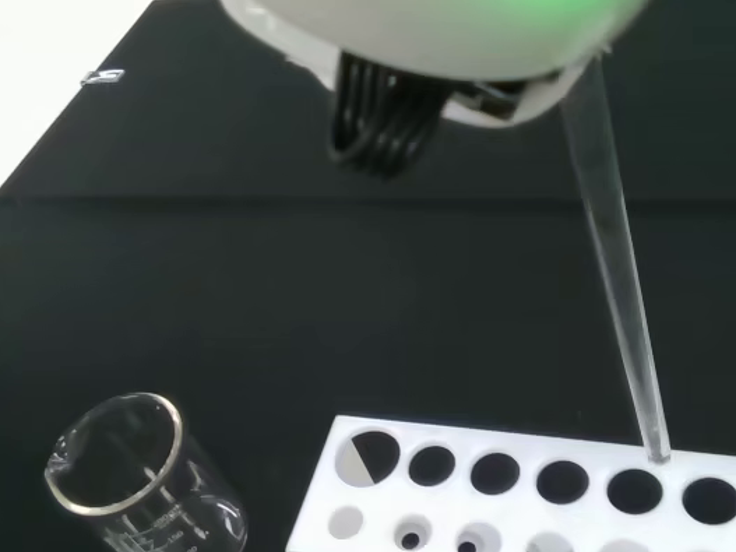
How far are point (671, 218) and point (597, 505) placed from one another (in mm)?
284

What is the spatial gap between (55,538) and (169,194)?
323mm

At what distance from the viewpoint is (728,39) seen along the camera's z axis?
0.692 meters

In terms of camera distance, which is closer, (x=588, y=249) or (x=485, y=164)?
(x=588, y=249)

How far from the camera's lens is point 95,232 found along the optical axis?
0.735 meters

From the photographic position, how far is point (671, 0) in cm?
75.2

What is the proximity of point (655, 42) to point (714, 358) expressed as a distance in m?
0.335

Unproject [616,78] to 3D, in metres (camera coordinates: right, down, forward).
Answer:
(0.201, -0.160, 0.696)

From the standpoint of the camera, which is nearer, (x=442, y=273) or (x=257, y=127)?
(x=442, y=273)

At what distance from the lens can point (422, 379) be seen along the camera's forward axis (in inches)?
20.90

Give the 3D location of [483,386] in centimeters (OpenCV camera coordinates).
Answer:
(7.0, 6.7, 51.5)

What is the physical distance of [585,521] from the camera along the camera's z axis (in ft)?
1.122

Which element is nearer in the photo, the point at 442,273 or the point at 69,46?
the point at 442,273

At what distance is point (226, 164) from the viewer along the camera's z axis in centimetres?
75.6

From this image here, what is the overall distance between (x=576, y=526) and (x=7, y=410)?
43.2cm

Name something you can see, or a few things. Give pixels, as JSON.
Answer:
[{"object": "rod", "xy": [616, 277]}]

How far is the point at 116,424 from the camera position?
46.0cm

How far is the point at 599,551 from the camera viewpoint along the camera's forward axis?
0.333m
